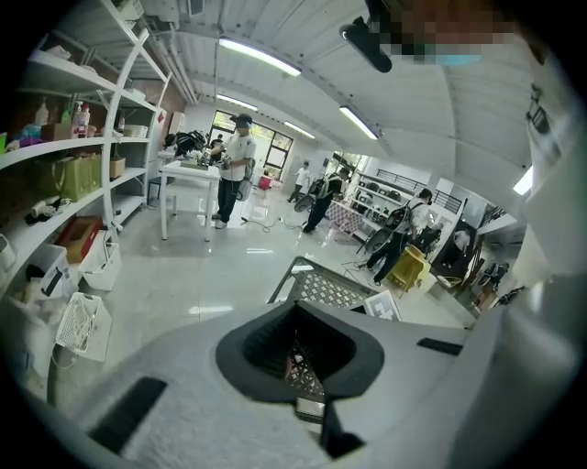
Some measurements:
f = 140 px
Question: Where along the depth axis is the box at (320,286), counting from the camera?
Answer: Around 2.0ft.

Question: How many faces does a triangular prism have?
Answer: A triangular prism has five faces.

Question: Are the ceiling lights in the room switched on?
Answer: Yes, they are lit.

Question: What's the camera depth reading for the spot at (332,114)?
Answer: Around 9.7ft.

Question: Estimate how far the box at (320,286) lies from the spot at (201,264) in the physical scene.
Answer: Around 4.0ft.

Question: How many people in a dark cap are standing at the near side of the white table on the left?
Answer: One person in a dark cap is standing there.

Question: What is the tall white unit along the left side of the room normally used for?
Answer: It is normally used for storing items on its shelves.

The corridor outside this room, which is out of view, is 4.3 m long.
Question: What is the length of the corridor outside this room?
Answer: The corridor is 4.3 m long.

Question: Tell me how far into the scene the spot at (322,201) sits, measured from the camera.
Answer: Around 8.7ft.

